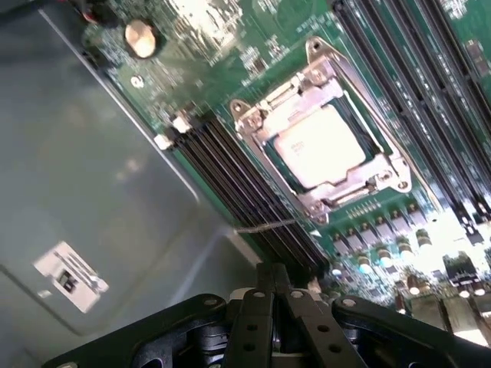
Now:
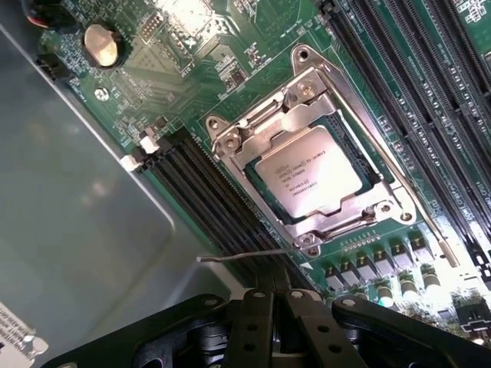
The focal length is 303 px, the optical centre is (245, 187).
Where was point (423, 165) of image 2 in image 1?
[416, 139]
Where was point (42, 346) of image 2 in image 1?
[104, 286]
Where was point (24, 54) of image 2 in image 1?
[71, 47]
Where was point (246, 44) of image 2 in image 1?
[268, 37]
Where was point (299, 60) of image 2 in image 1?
[313, 50]
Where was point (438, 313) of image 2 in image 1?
[431, 272]
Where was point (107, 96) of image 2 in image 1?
[142, 84]
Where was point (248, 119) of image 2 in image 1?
[268, 102]
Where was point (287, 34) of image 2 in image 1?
[302, 28]
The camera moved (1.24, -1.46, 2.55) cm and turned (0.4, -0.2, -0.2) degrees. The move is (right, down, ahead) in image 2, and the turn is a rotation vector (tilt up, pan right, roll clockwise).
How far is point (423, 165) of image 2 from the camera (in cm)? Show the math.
Match in image 1: (416, 139)
Lens distortion: small
Without the rotation = (416, 139) rotated by (-0.4, 0.2, 0.2) degrees = (417, 142)
Parallax in y = 142 - 165 = -23 px
Pixels from centre = 142 - 187 = -45 px
Depth = (focal length · move down - pixels from centre · move ahead) / parallax = (303 · (-1.46) - (-45) · 2.55) / (-23) = (-442.38 - (-114.75)) / (-23) = -327.63 / (-23) = 14.2 cm
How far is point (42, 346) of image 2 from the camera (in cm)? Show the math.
Match in image 1: (104, 286)
Lens distortion: small
Without the rotation = (104, 286) rotated by (-0.4, 0.2, 0.2) degrees = (105, 288)
Parallax in x = 105 - 42 = 63 px
Pixels from centre = 105 - 245 = -140 px
Depth = (focal length · move right - pixels from centre · move ahead) / parallax = (303 · 1.24 - (-140) · 2.55) / 63 = (375.72 - (-357)) / 63 = 732.72 / 63 = 11.6 cm
